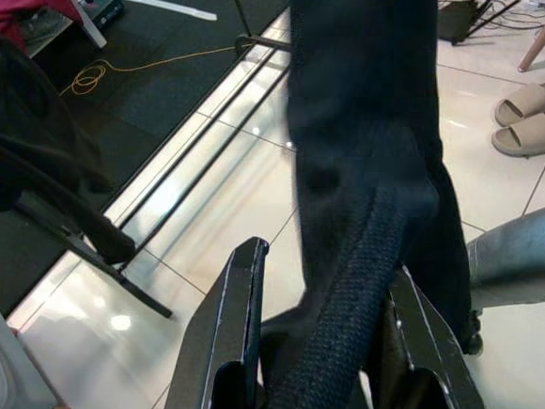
Prompt: Which object lies further away from the lens, the spot at (351,256) or the spot at (514,271)? Reply in plain English.
Response: the spot at (514,271)

Prompt: Which object lies further away from the lens, the spot at (389,378) or the spot at (371,63)? Reply in plain English.
Response: the spot at (371,63)

Prompt: is the camera less than 0.03 meters away from the spot at (330,315)
Response: no

Prompt: How far away from the viewer does the spot at (401,368) sit? Reply in plain English.
Response: I'd estimate 0.066 meters.

Prompt: If I'm looking through this camera, how far away is the spot at (249,303)? Reply in plain English.
Response: Around 0.076 meters.

Prompt: Between the spot at (249,303) and the spot at (351,256), what's the distance? Reply in plain English.
Response: Roughly 0.023 meters.

